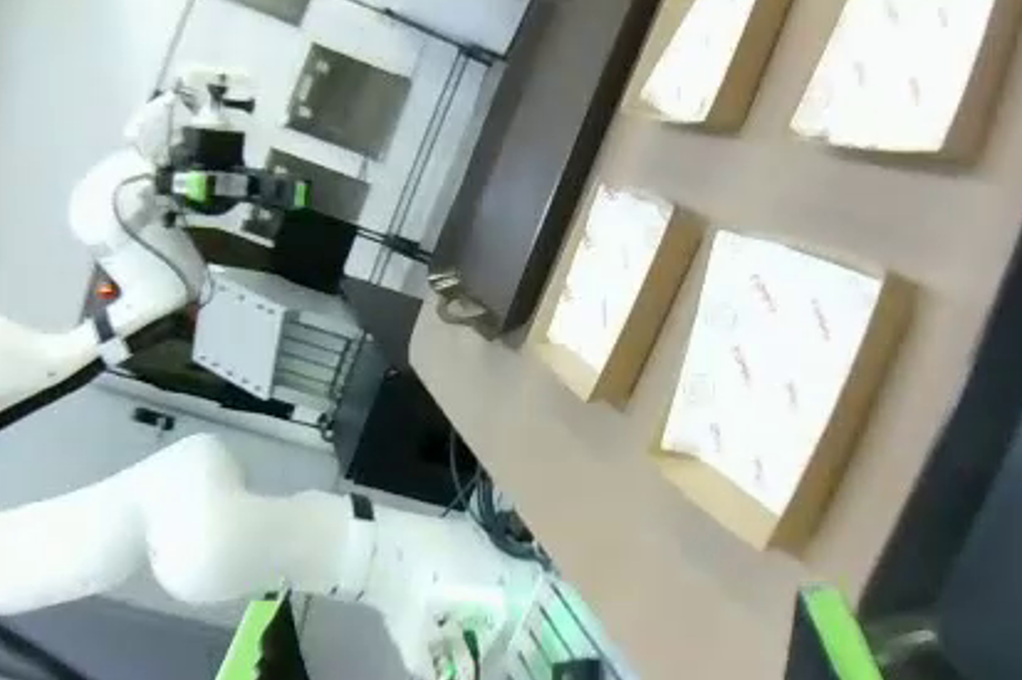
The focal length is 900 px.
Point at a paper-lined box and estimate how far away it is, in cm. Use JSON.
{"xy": [800, 330], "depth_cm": 45.5}
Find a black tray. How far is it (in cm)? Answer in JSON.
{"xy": [580, 35], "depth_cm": 87.9}
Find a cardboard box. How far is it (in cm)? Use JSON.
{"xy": [723, 65], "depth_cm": 60.8}
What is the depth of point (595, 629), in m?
0.82
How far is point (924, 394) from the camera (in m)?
0.38
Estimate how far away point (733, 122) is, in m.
0.57
